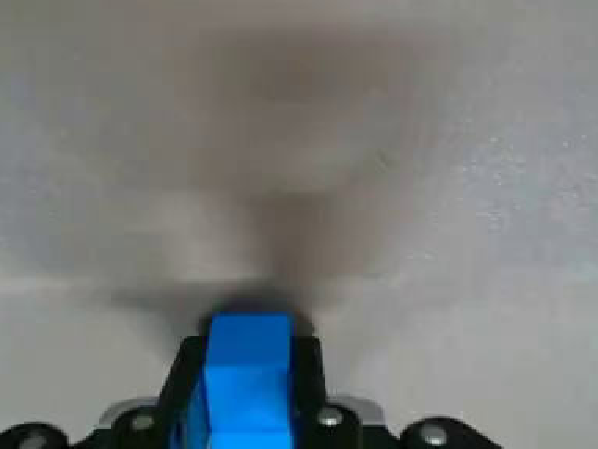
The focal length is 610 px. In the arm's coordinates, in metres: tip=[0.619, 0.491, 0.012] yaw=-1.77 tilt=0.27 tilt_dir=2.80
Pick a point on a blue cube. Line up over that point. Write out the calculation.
Blue cube: pixel (250, 377)
Where the gripper would land: (256, 363)
Error right in the picture ≈ 0.001 m
Error up in the picture ≈ 0.014 m, after correcting for the viewing angle (in raw pixels, the point is below the landing spot)
Picture right, in the arm's axes = (cos(yaw), sin(yaw)) = (cos(-1.77), sin(-1.77)) = (-0.198, -0.980)
Picture up, in the arm's axes = (-sin(yaw), cos(yaw)) = (0.980, -0.198)
Move = error right × picture right + error up × picture up = 0.001 × (-0.198, -0.980) + 0.014 × (0.980, -0.198) = (0.014, -0.004) m
Goal = tip + move = (0.619, 0.491) + (0.014, -0.004) = (0.633, 0.487) m
Length of the move = √(0.014² + (-0.004)²) = 0.015 m
Lined up before moving (within 0.02 m)? 0.015 < 0.02, so yes
